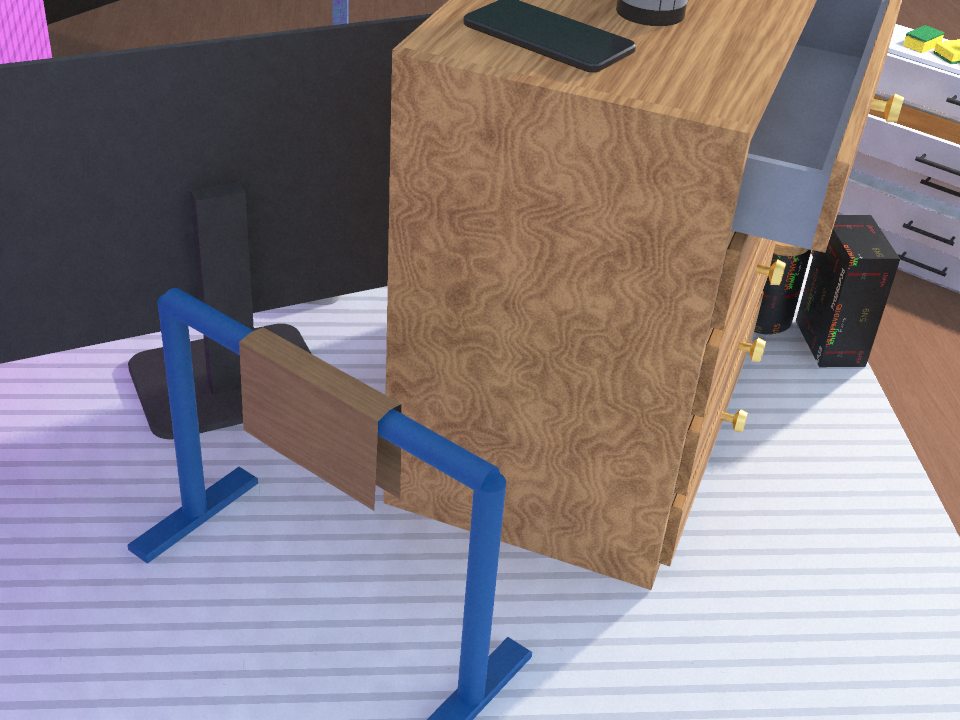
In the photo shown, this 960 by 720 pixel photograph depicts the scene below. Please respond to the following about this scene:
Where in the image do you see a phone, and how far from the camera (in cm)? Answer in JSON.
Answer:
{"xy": [550, 34], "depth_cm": 108.9}

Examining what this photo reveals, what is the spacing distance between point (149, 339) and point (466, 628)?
69.4 cm

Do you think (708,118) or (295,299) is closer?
(708,118)

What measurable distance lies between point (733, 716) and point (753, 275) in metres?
0.45

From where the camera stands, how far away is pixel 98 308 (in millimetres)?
1390

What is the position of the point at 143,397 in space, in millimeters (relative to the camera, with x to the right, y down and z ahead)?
(-404, 45, 1484)

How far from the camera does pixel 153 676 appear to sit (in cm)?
117.8

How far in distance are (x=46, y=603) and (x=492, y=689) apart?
45.6 cm

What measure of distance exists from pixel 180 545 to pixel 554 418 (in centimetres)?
42.6

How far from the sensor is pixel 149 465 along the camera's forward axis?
140.6 centimetres

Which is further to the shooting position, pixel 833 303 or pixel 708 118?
pixel 833 303

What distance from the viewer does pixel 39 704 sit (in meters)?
1.15

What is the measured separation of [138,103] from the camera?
1.27 meters

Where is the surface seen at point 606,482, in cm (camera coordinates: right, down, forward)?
(12.7, 12.3, 124.1)

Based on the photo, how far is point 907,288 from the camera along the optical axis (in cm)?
320.8

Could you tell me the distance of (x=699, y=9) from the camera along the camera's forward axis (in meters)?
1.18

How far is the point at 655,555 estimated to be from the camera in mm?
1273

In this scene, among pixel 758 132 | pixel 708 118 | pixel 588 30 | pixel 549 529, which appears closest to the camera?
pixel 708 118
